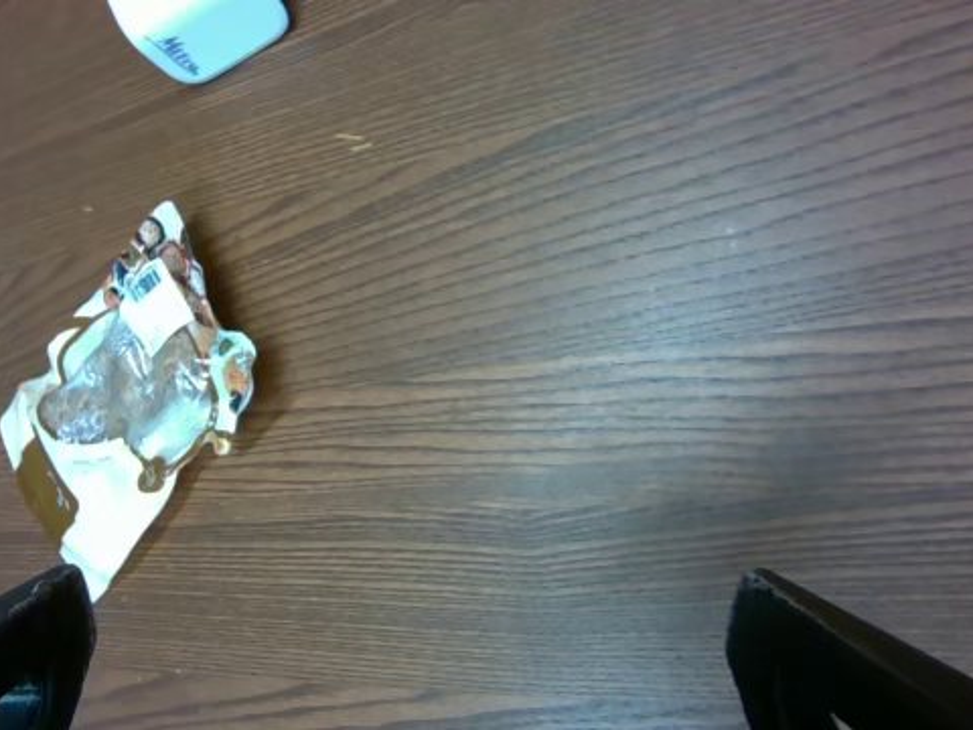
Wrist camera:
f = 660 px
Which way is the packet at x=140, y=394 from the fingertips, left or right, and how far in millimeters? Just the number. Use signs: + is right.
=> -163
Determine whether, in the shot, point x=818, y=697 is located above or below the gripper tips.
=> below
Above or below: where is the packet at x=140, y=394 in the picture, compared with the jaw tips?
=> above
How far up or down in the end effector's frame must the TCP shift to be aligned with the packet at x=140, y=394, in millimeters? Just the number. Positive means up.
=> -112
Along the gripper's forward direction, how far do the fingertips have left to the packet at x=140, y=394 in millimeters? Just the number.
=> 280
